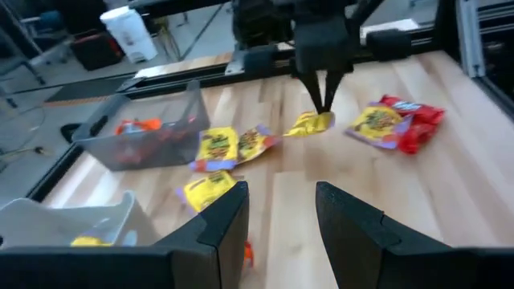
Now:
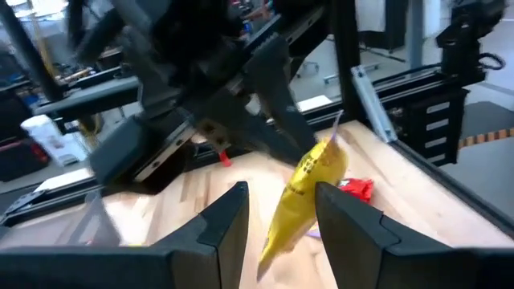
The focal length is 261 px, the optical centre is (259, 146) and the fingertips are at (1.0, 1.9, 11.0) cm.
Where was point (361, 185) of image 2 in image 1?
[432, 111]
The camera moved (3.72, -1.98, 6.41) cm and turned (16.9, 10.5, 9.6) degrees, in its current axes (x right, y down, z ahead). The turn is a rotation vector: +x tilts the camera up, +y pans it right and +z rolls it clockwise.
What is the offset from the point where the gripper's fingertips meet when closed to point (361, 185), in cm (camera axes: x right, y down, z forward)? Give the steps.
In image 1: (432, 111)
Lens distortion: small
Without the rotation = (432, 111) rotated by (-16.9, -10.5, -9.6) degrees = (368, 166)
Shift in y = 166 − 185 = -19 px
Pixels from centre = 166 − 146 = 20 px
Depth = (focal length × move down − pixels from centre × move ahead) / shift = (261 × (-1.98) − 20 × 6.41) / (-19) = (-516.78 − 128.2) / (-19) = -644.98 / (-19) = 33.9 cm
Right of the camera = (x − centre x) × depth / focal length = (361 − 259) × 33.9 / 261 = 13.2 cm
Down from the camera = (y − centre y) × depth / focal length = (185 − 146) × 33.9 / 261 = 5.1 cm
Offset = (right, down, depth) − fingertips = (13.2, 5.1, 33.9) − (1.0, 1.9, 11.0) = (12.2, 3.2, 22.9) cm
Would closing now pinch that exact spot? no
